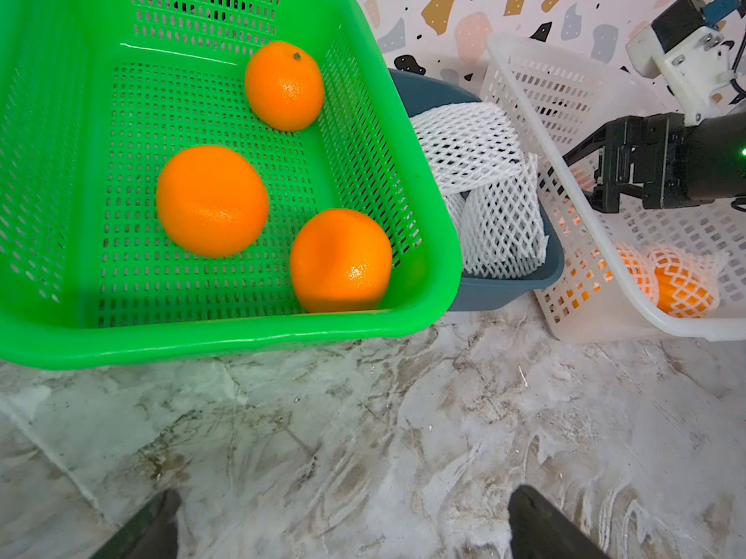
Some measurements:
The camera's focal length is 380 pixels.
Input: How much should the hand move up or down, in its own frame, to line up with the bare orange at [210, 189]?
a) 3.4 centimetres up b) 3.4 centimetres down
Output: a
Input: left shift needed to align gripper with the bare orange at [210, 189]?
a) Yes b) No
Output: a
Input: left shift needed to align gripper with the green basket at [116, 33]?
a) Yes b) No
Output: a
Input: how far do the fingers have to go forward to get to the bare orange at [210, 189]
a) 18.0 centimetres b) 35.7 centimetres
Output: a
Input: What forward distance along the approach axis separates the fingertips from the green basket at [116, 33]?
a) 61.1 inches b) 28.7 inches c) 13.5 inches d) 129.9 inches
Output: c
